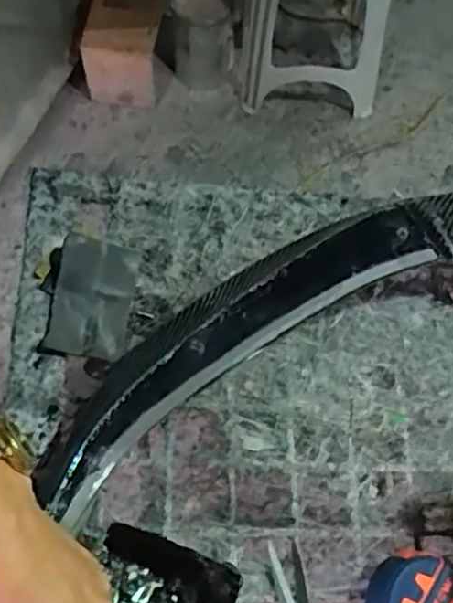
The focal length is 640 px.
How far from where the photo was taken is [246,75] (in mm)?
1817

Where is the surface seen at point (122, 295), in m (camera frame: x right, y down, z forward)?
(-0.098, -0.005, 0.607)

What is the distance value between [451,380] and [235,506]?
24.8 cm

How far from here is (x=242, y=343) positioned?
501 mm

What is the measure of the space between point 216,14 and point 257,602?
4.756 feet

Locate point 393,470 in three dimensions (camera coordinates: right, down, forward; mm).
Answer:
(155, 157, 580)

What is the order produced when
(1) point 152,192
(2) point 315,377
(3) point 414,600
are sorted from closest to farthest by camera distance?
1. (3) point 414,600
2. (2) point 315,377
3. (1) point 152,192

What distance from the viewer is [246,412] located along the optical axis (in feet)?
1.901

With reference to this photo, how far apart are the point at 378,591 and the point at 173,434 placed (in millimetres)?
212

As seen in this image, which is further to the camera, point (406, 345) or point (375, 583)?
point (406, 345)

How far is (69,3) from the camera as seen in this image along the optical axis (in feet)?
5.823

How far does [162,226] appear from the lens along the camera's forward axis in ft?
2.128

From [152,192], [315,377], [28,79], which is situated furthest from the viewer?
[28,79]

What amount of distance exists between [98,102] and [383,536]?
1.591 meters

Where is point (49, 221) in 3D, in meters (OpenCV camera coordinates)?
(-0.170, -0.076, 0.625)

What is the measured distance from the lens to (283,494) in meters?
0.553

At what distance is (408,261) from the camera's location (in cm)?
56.2

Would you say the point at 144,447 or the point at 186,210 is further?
the point at 186,210

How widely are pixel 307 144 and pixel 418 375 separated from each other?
4.174ft

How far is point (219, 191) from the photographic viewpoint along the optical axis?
26.71 inches

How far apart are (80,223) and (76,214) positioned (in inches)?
0.54

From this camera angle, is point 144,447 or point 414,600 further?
point 144,447

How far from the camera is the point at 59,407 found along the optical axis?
1.790ft
